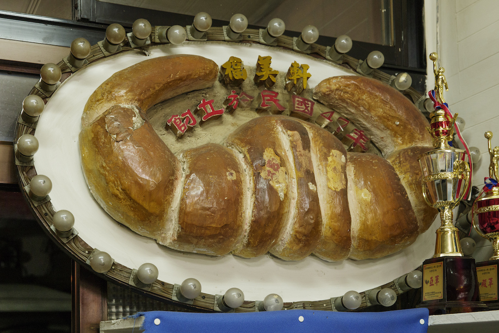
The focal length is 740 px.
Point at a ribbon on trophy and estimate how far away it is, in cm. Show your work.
Pixel: (458, 132)
Edge pixels: (432, 89), (470, 197)
Size in the image = √((470 − 432)² + (197 − 89)²) = 114 px
Physical size ≈ 23.7 cm
Distance from the camera = focal length × physical size / size in the image = 740 × 23.7 / 114 = 153.8 cm
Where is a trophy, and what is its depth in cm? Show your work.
Pixel: (444, 198)
Edge pixels: (434, 52), (452, 312)
Size in the image = √((452 − 434)² + (312 − 52)²) = 261 px
Physical size ≈ 50.8 cm
Distance from the camera = focal length × physical size / size in the image = 740 × 50.8 / 261 = 144.0 cm
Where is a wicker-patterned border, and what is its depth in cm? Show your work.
Pixel: (164, 287)
Edge pixels: (39, 221), (422, 107)
Size in the image = √((422 − 39)² + (221 − 107)²) = 400 px
Physical size ≈ 76.2 cm
Distance from the camera = focal length × physical size / size in the image = 740 × 76.2 / 400 = 141.0 cm
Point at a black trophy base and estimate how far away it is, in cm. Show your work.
Pixel: (450, 286)
Edge pixels: (422, 267), (487, 309)
Size in the image = √((487 − 422)² + (309 − 267)²) = 77 px
Physical size ≈ 14.5 cm
Distance from the camera = focal length × physical size / size in the image = 740 × 14.5 / 77 = 139.4 cm
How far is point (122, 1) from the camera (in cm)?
164.1
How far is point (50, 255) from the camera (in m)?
1.725
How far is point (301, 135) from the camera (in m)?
1.519
